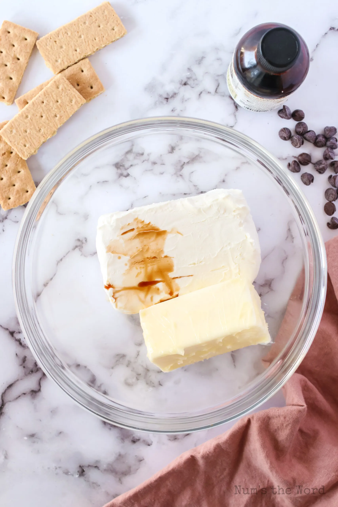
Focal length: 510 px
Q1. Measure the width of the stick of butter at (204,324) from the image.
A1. 44 millimetres

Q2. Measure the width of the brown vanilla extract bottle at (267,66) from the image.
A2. 48 millimetres

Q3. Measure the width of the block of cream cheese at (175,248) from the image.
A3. 63 millimetres

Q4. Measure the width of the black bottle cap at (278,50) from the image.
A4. 28 millimetres

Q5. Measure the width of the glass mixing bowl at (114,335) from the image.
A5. 237 millimetres

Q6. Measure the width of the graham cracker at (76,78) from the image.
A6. 29 millimetres

